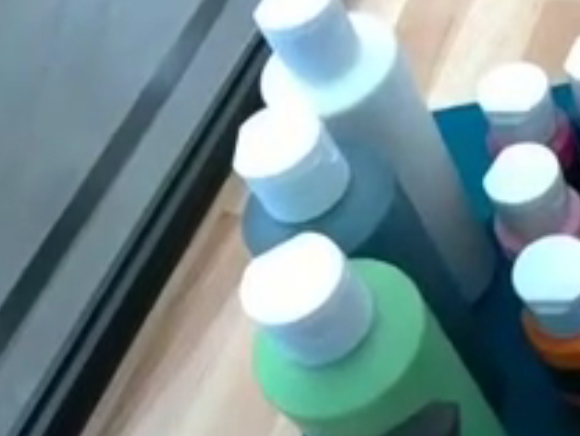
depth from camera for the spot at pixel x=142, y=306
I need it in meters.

0.48 m.

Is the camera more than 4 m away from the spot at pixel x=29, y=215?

No.

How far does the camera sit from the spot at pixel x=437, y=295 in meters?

0.30 m.

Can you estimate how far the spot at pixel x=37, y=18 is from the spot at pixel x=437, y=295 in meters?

2.36 m.

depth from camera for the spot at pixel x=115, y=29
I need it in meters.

2.35 m.

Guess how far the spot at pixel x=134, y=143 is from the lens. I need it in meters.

2.06 m.

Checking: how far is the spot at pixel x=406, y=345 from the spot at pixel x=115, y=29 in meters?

2.21 m.

